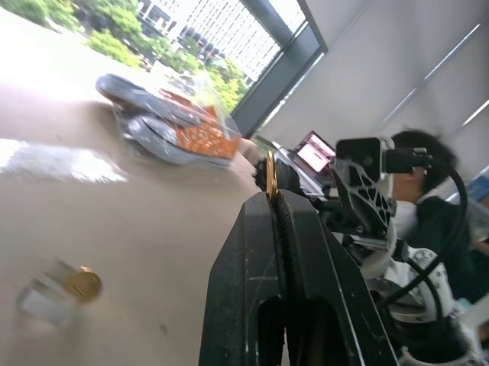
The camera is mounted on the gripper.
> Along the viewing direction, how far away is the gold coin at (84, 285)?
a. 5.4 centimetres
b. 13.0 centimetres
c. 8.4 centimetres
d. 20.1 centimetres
d
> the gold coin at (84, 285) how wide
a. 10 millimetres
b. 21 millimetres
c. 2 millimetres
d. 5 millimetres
b
